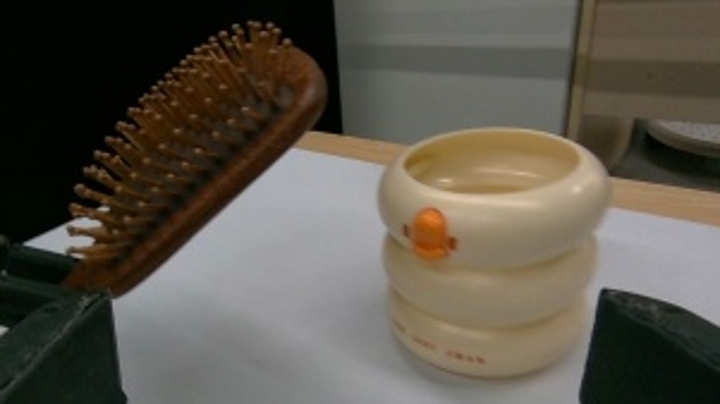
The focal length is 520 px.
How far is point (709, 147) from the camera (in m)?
1.540
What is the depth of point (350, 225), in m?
0.411
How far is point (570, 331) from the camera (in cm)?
25.0
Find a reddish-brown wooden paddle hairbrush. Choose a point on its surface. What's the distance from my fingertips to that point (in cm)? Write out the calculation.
Where the fingertips would meet: pixel (343, 307), depth ≈ 11.2 cm
Reddish-brown wooden paddle hairbrush: pixel (235, 103), depth ≈ 20.0 cm
Forward = object depth - fingertip depth = 20.0 - 11.2 = 8.8 cm
Right of the fingertips ≈ -3.4 cm
Down from the fingertips ≈ -7.3 cm
Straight-line distance = √(forward² + right² + down²) = √(8.8² + (-3.4)² + (-7.3)²) = 11.9 cm
